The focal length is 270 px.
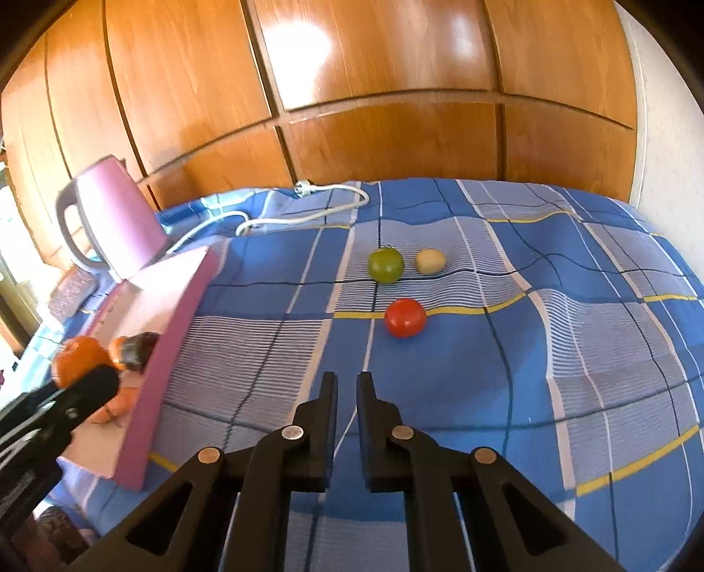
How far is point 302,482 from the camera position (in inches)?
2.59

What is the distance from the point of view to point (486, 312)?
0.19m

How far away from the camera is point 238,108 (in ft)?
1.22

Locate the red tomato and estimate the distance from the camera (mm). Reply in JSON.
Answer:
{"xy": [405, 317], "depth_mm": 185}

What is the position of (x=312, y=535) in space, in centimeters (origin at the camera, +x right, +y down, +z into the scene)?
(-1.8, 11.7, 10.2)

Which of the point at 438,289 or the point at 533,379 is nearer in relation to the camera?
the point at 533,379

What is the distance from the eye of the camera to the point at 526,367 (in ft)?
0.47

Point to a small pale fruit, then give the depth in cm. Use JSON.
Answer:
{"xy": [430, 261], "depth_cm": 23.3}

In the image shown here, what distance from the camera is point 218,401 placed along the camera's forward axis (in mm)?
177

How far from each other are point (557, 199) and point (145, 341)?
548 millimetres

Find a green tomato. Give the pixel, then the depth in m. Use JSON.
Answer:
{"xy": [386, 264], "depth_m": 0.231}

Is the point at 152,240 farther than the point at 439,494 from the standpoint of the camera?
Yes

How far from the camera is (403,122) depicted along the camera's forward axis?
0.37 metres

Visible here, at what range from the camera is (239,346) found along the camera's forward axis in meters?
0.22

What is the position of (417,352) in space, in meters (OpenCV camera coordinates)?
(0.049, 0.031, 0.180)

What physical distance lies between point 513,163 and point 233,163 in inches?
21.14

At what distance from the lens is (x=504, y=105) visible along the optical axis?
306 mm

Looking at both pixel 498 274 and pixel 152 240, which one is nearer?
pixel 498 274
